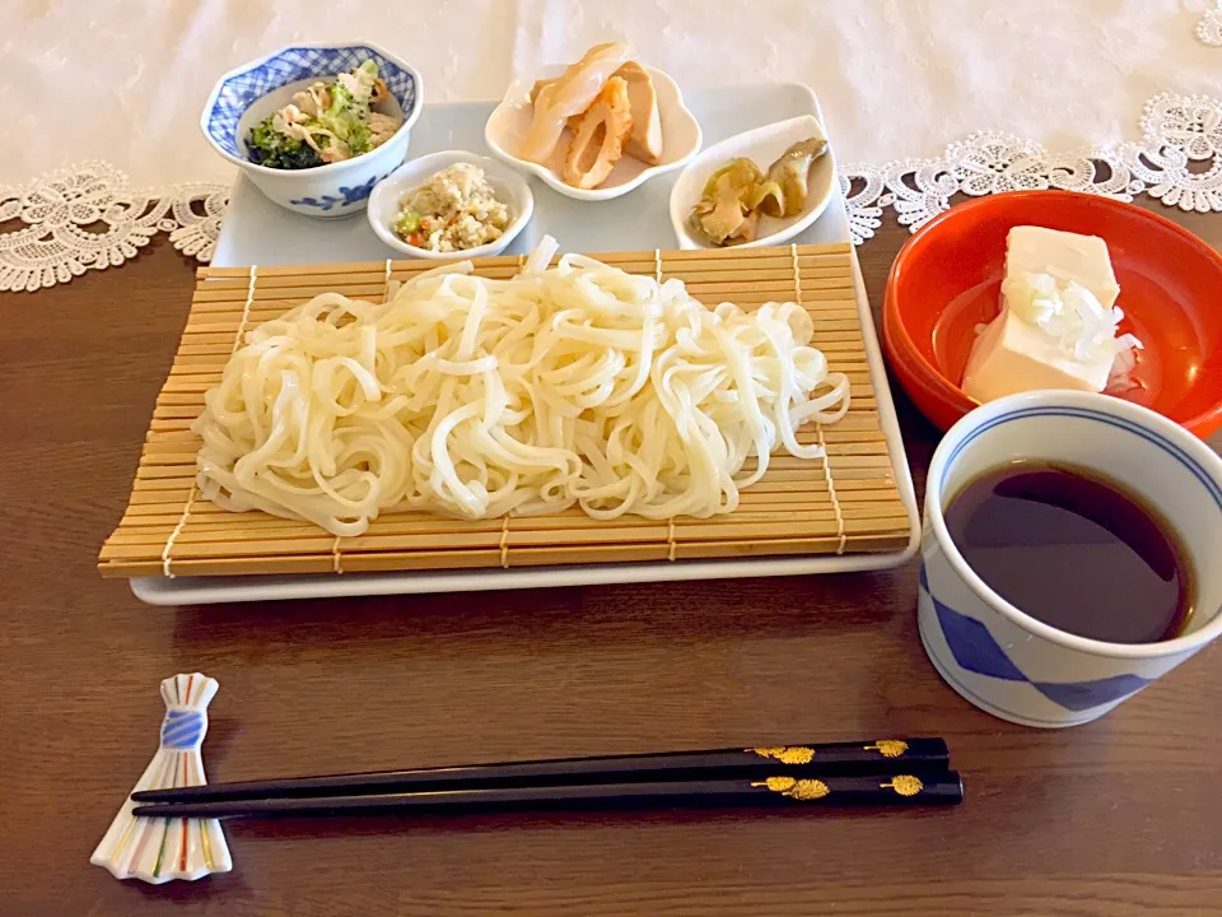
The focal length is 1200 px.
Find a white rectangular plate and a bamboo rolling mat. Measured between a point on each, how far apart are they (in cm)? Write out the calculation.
White rectangular plate: at (577, 231), depth ≈ 48.1 cm
Bamboo rolling mat: at (499, 543), depth ≈ 36.7 cm
Difference in the image plane ≈ 11.9 cm
Depth difference = 48.1 - 36.7 = 11.4 cm
Distance = sqrt(difference in the image plane^2 + depth difference^2) = sqrt(11.9^2 + 11.4^2) = 16.5 cm
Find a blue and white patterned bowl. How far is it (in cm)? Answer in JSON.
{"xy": [276, 93], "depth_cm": 49.5}
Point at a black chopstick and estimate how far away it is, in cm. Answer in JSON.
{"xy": [597, 796], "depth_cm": 33.1}
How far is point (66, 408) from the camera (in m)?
0.433
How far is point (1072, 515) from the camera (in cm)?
34.9
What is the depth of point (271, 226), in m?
0.486
